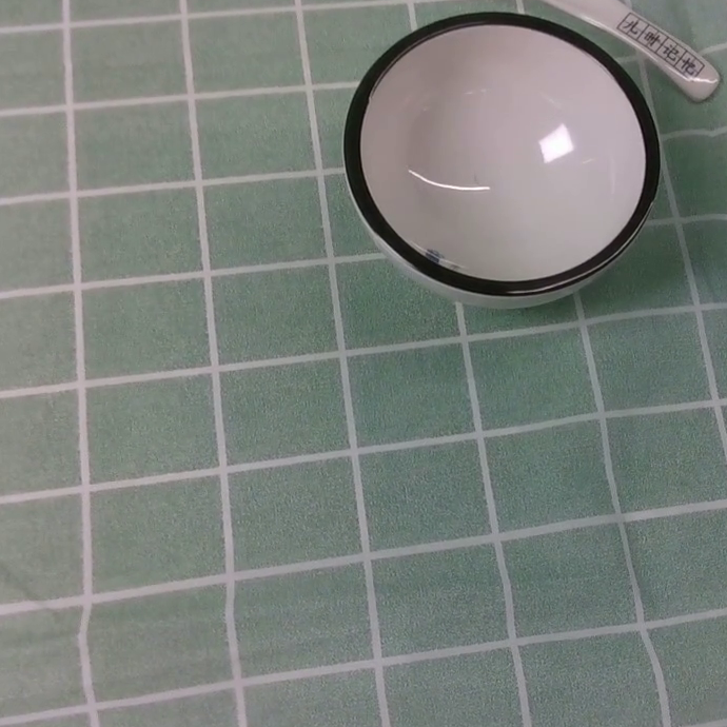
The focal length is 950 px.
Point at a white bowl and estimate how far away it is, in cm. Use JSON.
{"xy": [499, 135], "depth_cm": 36.9}
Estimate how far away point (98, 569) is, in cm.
33.4
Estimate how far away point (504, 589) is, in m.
0.35
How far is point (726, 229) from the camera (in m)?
0.40
